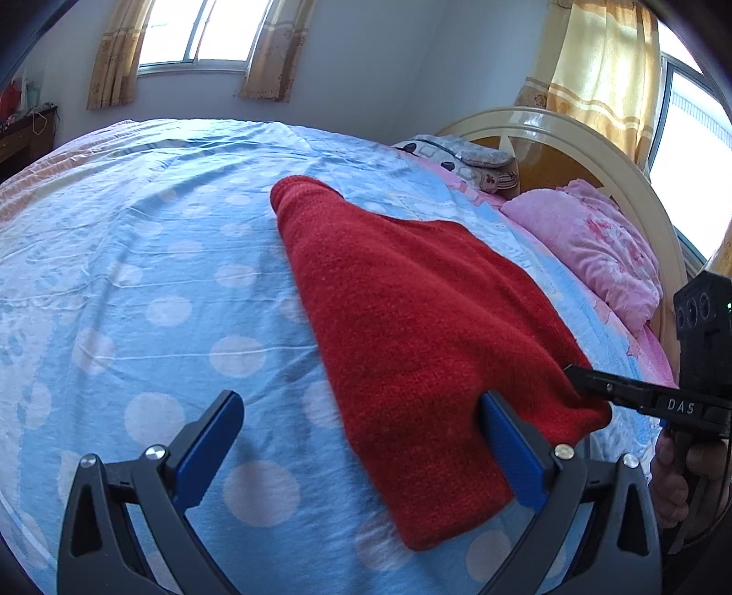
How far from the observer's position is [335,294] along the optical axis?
13.5cm

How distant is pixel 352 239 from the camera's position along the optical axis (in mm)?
156

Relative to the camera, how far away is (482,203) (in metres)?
0.652

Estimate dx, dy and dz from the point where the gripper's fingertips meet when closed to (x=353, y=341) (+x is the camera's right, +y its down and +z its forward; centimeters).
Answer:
(-0.1, -2.2, -1.1)

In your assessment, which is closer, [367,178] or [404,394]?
[404,394]

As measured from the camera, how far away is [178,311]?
5.63 inches

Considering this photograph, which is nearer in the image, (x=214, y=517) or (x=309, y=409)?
(x=214, y=517)

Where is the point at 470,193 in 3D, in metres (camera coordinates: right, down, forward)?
(0.333, -0.350, 0.728)

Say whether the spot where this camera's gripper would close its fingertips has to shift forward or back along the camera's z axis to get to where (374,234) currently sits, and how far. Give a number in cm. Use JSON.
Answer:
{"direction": "forward", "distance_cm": 4.2}

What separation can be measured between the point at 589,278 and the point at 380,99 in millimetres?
1993

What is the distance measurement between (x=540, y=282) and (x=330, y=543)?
0.443 meters

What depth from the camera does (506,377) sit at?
4.65 inches

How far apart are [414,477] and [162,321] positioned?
15.2cm

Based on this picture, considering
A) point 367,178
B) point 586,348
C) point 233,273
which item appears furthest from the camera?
point 367,178

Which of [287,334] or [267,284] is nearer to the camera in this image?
[287,334]

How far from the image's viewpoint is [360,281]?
13.4 cm

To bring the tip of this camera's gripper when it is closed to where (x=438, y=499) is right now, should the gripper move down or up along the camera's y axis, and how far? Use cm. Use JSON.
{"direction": "down", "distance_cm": 3.3}

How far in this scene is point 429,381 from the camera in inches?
4.00

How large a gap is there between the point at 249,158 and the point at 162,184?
0.665 ft

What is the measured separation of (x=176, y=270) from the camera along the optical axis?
0.168 meters

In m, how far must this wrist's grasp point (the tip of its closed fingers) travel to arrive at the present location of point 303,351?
0.039

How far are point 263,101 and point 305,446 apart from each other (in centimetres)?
210.9

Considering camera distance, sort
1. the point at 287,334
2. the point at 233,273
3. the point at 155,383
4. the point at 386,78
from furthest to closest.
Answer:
the point at 386,78
the point at 233,273
the point at 287,334
the point at 155,383

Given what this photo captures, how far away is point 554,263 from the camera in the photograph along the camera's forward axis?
49.1cm

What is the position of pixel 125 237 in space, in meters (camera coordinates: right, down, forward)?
(-0.200, -0.064, 0.173)

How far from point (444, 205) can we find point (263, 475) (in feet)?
1.815

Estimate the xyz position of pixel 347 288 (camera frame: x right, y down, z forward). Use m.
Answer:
(-0.004, -0.011, 0.134)
